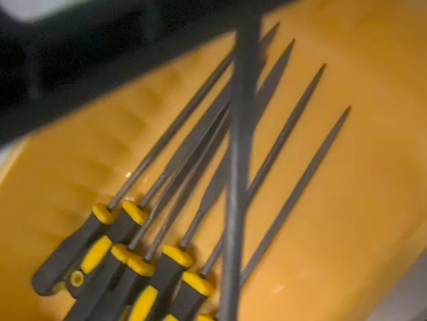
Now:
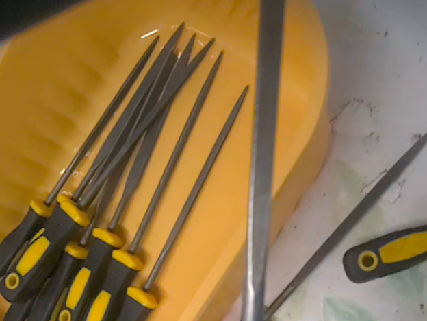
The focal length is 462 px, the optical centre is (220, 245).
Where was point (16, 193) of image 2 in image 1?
[77, 194]
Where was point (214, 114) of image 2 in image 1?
[307, 132]
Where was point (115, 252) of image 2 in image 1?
[185, 274]
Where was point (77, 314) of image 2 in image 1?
out of view
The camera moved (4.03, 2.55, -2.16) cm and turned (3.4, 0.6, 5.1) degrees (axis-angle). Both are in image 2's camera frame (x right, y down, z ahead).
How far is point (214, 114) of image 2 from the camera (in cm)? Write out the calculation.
Match in image 1: (307, 132)
Lens distortion: small, but non-square pixels can throw off triangulation
Depth ≈ 25.5 cm
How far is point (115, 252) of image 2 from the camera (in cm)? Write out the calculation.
Match in image 1: (185, 274)
Lens distortion: small
Corrected for the turn = (185, 274) rotated by (-3.4, -0.6, -5.1) degrees = (184, 305)
Parallax in x = 184 − 115 = 69 px
Pixels from centre = 184 − 220 = -36 px
Depth = (focal length × move right − pixels from centre × move ahead) ÷ parallax = (462 × 4.03 − (-36) × (-2.16)) ÷ 69 = (1861.86 − 77.76) ÷ 69 = 1784.1 ÷ 69 = 25.9 cm
